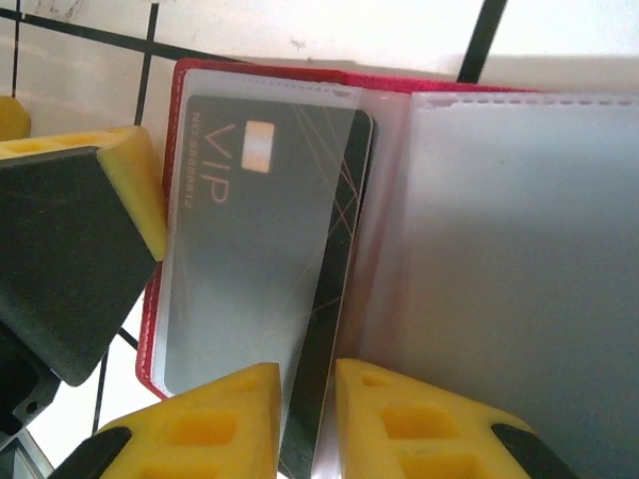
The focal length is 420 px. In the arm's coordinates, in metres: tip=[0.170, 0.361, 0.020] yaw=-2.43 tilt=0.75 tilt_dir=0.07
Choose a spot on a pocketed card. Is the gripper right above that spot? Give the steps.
Pocketed card: pixel (273, 172)
Going straight down, the gripper lands at: (317, 377)
Offset right in the image ≈ -0.010 m
Offset up in the image ≈ 0.048 m
Image right, in the arm's axes = (cos(yaw), sin(yaw)) = (cos(-2.43), sin(-2.43)) = (-0.757, -0.653)
Image up, in the arm's axes = (-sin(yaw), cos(yaw)) = (0.653, -0.757)
Move = offset right × image right + offset up × image up = -0.010 × (-0.757, -0.653) + 0.048 × (0.653, -0.757) = (0.039, -0.030) m
Goal = tip + move = (0.170, 0.361) + (0.039, -0.030) = (0.209, 0.331) m
Distance to move = √(0.039² + (-0.030)²) = 0.049 m
Lined up (within 0.02 m)? 0.049 ≥ 0.02, so no
